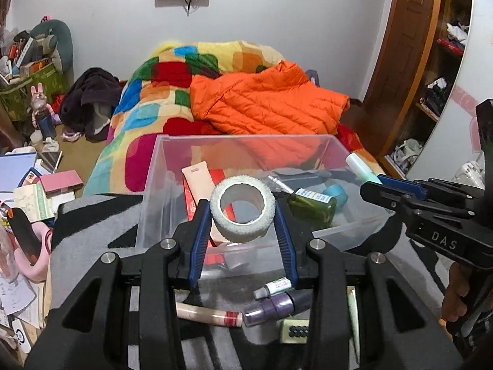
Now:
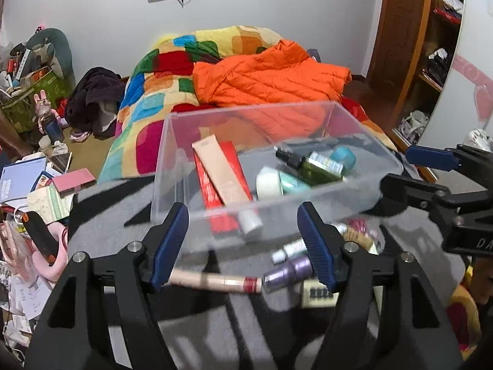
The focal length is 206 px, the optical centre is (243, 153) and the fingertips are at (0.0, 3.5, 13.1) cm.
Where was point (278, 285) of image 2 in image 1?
[258, 320]
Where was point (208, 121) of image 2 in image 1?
[200, 143]
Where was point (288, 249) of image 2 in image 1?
[271, 287]
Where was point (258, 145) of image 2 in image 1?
[248, 169]
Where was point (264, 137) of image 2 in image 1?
[255, 161]
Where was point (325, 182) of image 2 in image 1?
[314, 218]
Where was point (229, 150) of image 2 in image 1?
[219, 178]
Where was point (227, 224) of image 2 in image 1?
[212, 257]
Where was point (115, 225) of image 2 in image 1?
[100, 243]
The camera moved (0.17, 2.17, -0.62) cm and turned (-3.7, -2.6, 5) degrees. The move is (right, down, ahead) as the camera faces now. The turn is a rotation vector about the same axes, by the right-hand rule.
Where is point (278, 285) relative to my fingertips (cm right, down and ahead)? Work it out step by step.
In image 1: (258, 320)
Lens distortion: too large to triangulate
Depth ~ 15.3 cm
Right of the camera ~ 3.0 cm
Down from the camera ~ 11.6 cm
Offset = (right, down, depth) - fingertips = (3.0, 11.6, 15.3) - (0.0, 3.5, 13.1) = (3.0, 8.1, 2.2) cm
Between the fingers? no
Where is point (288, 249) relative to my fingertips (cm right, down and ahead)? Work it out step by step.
In image 1: (271, 287)
Lens distortion: too large to triangulate
Depth ~ 17.9 cm
Right of the camera ~ 4.3 cm
Down from the camera ~ 9.2 cm
Offset = (right, down, depth) - fingertips = (4.3, 9.2, 17.9) - (0.0, 3.5, 13.1) = (4.3, 5.7, 4.8) cm
Between the fingers? no
